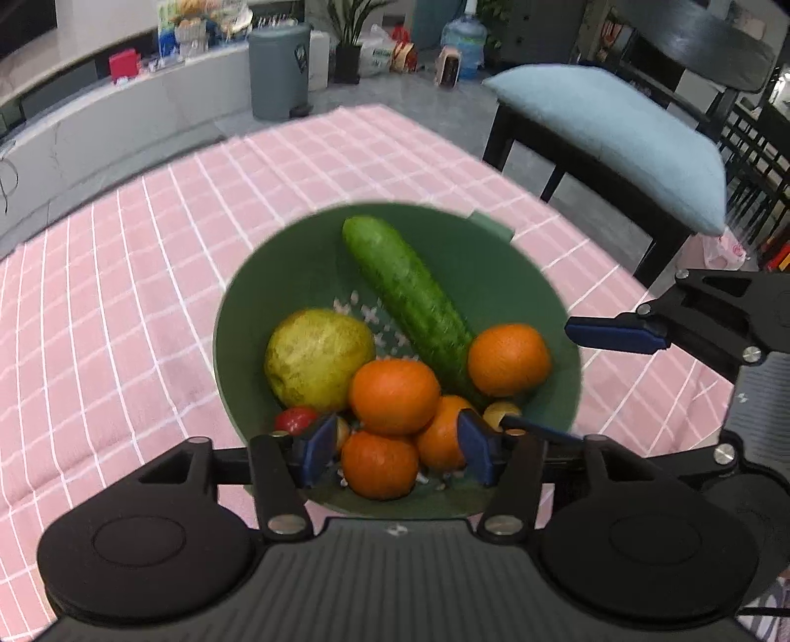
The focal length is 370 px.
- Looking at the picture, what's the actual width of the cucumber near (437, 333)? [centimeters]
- Best guess: 3.5 cm.
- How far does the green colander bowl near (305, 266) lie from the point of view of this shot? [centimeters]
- 23.6 cm, roughly.
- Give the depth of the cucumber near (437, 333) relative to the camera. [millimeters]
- Maybe 221 mm.
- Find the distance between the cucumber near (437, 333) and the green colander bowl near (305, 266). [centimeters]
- I get 9.7 cm.
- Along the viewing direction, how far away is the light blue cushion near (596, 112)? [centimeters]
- Estimated at 43.2 cm.
